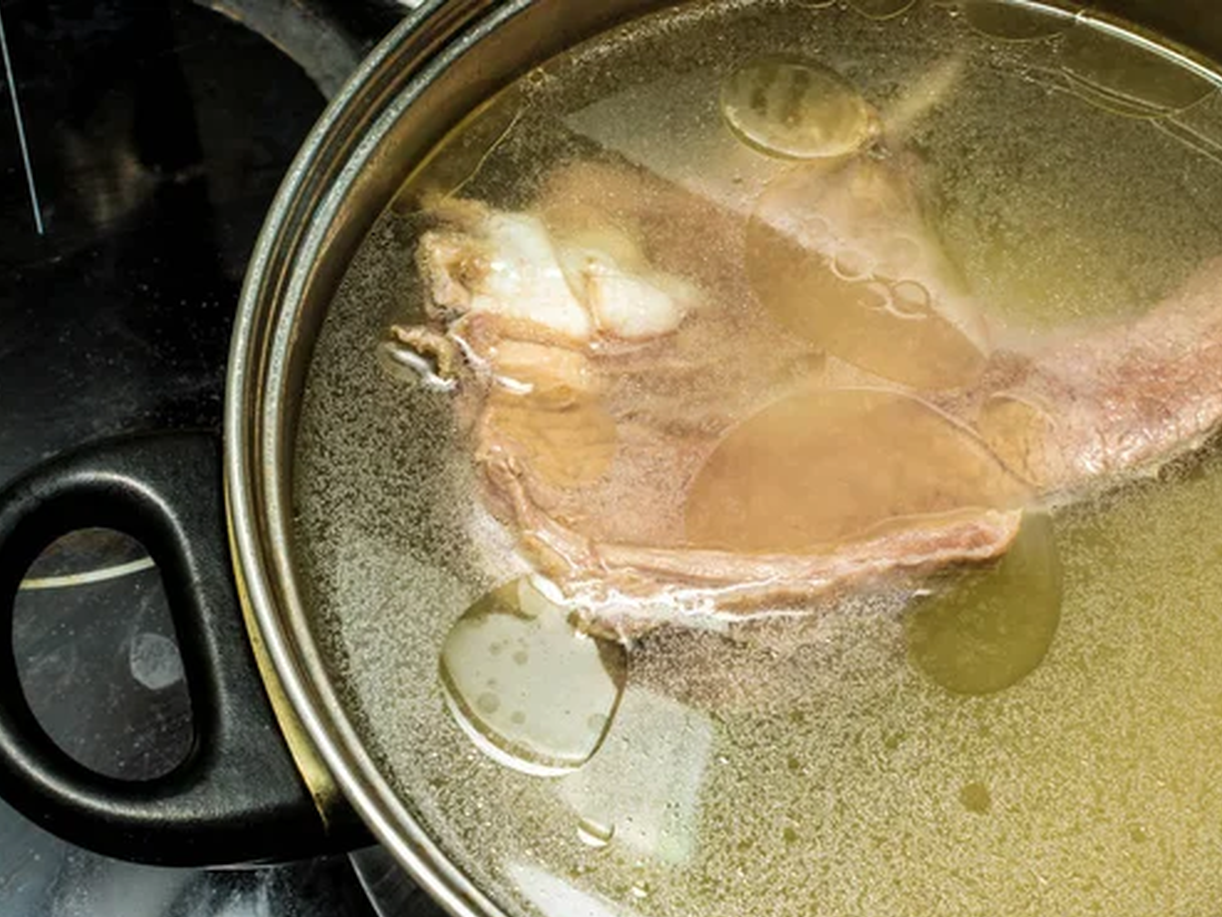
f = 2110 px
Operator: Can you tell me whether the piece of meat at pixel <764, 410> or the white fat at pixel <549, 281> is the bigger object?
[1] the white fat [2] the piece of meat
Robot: [2] the piece of meat
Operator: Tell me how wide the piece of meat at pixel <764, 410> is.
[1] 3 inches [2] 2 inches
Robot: [1] 3 inches
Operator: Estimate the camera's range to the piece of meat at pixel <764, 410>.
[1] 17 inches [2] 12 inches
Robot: [1] 17 inches
